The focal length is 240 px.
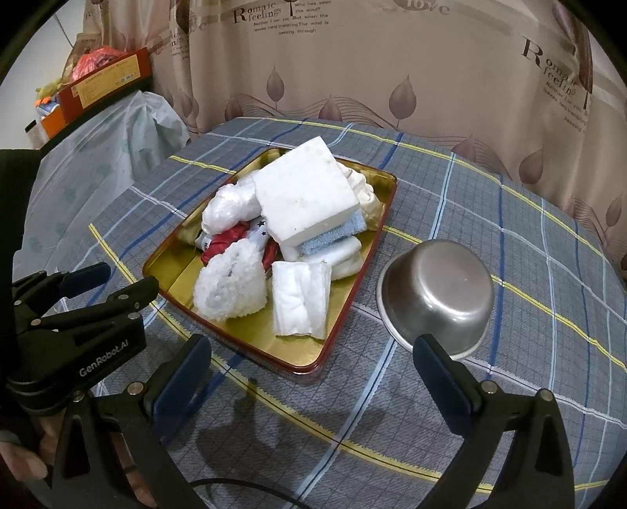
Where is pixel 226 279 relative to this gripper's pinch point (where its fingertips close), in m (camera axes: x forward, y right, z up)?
(0.018, -0.056, 0.028)

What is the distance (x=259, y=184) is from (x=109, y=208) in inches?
14.11

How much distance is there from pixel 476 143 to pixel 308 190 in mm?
382

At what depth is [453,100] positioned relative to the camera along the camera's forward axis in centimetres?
29.6

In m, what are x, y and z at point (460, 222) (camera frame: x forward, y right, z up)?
(0.275, 0.197, 0.058)

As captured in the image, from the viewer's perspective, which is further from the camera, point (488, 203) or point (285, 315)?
point (488, 203)

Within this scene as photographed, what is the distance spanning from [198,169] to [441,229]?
0.392 metres

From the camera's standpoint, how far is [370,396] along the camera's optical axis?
0.535ft

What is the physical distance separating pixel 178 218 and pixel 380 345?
0.290 m

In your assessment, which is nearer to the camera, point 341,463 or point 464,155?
point 341,463

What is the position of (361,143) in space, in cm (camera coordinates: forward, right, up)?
(38.7, 8.9, 21.8)

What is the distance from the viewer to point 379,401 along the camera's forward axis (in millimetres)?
159

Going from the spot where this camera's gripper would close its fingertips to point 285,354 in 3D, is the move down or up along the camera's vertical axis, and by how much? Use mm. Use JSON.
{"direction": "down", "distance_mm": 35}

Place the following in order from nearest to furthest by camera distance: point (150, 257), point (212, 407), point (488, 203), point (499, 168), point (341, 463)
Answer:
1. point (341, 463)
2. point (212, 407)
3. point (150, 257)
4. point (488, 203)
5. point (499, 168)

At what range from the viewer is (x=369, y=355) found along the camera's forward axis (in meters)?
0.184

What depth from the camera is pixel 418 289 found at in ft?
0.582

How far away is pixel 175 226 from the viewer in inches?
11.02

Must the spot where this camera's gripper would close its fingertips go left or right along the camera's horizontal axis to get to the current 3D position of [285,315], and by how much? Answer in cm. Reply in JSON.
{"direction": "left", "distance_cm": 2.2}

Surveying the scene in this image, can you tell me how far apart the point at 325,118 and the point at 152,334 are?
50.9 cm

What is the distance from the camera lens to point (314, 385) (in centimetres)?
17.0

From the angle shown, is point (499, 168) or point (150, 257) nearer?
point (150, 257)

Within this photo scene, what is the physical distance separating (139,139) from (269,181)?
0.770 meters

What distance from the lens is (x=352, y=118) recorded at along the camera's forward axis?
43.1cm

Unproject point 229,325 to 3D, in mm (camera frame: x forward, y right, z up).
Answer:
(199, -72, -53)

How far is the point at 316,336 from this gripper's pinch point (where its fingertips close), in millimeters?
56

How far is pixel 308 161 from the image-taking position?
17.8 centimetres

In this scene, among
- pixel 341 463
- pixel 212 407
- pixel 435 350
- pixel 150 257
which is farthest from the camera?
pixel 150 257
